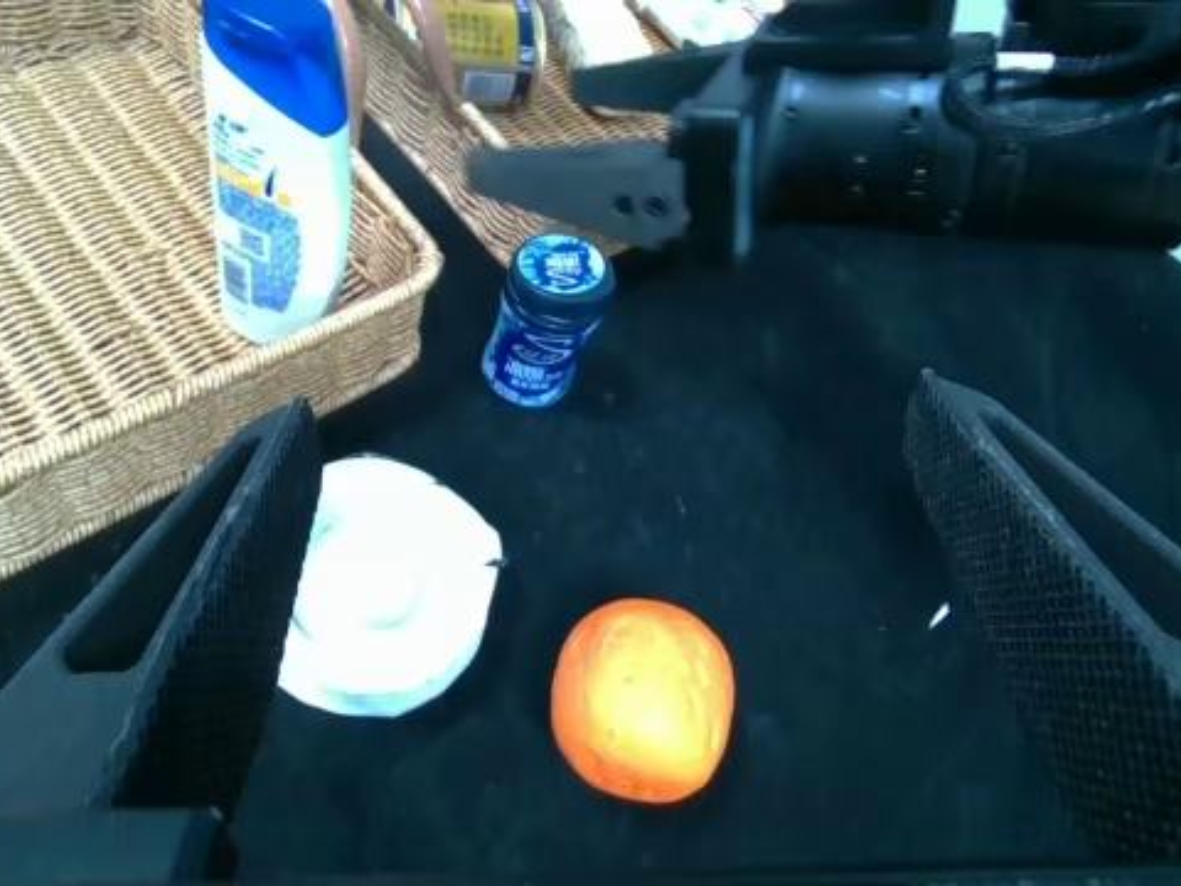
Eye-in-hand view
If the orange @ (643, 678) stays put and the lid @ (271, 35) is nudged so they separate, which way is the lid nudged, left or right, as the camera sees it? left
Would the lid survive a crop that discards the left half of the image? no
